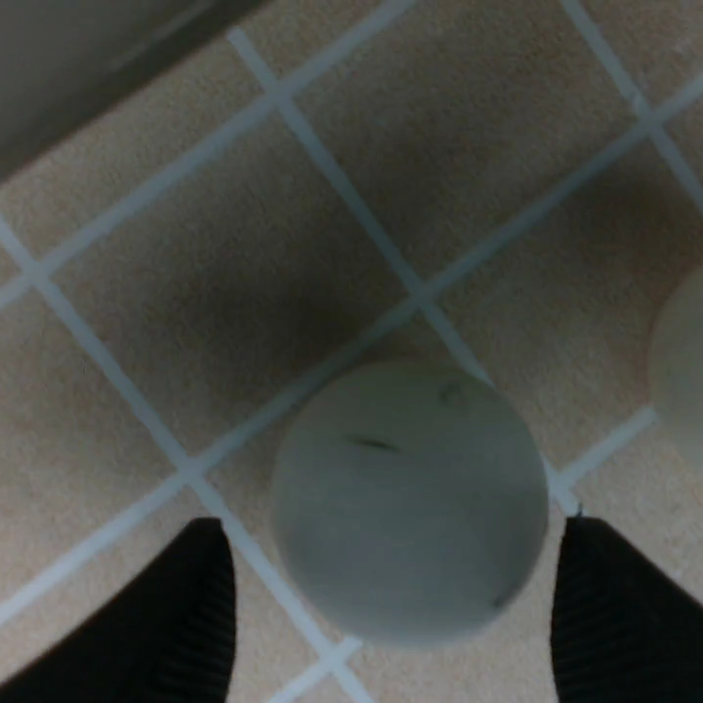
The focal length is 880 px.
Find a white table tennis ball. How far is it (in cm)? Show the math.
Pixel: (408, 484)
Endpoints: (410, 362), (410, 646)
Size in the image = 646 − 362 = 284 px
Real size ≈ 3.8 cm
Depth = focal length × real size / size in the image = 880 × 3.8 / 284 = 11.8 cm
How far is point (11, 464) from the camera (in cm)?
14.0
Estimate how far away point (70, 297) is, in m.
0.14
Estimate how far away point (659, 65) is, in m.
0.15
